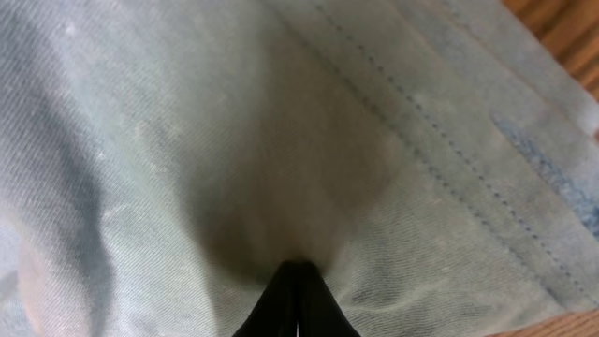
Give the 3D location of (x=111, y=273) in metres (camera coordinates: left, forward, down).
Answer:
(0.064, 0.103, 0.037)

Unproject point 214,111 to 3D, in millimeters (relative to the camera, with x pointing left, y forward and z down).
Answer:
(21, 76, -14)

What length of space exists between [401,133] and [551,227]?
0.161ft

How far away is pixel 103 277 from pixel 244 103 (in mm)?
82

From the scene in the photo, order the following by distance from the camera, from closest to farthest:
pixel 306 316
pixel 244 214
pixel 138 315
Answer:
pixel 306 316 < pixel 244 214 < pixel 138 315

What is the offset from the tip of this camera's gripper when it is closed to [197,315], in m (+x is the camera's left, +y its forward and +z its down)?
(0.035, 0.013, 0.018)

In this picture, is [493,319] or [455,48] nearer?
[455,48]

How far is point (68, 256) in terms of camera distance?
99mm

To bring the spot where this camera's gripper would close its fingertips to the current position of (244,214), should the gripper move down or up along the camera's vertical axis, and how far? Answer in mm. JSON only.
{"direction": "up", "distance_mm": 21}

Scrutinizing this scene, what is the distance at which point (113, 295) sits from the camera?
0.109 m

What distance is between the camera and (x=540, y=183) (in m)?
0.076

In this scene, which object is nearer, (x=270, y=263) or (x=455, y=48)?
(x=455, y=48)

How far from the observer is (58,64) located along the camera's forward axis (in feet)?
0.246

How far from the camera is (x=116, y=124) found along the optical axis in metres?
0.081

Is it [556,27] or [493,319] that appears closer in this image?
[556,27]

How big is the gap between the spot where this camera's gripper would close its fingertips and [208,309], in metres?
0.035

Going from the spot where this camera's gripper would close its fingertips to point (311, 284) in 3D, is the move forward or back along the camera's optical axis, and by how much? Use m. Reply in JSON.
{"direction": "back", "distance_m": 0.019}

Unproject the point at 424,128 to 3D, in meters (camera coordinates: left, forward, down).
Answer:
(-0.031, 0.073, -0.009)

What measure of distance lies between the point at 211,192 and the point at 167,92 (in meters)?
0.029

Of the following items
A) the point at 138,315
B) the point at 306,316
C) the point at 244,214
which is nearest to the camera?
the point at 306,316

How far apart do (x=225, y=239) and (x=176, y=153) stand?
0.095ft

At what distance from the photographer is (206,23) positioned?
0.223 feet

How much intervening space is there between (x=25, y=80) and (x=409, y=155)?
0.326 feet

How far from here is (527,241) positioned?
3.20 inches

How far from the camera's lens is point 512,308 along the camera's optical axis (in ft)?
0.291

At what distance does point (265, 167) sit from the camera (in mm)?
80

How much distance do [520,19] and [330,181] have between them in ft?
0.176
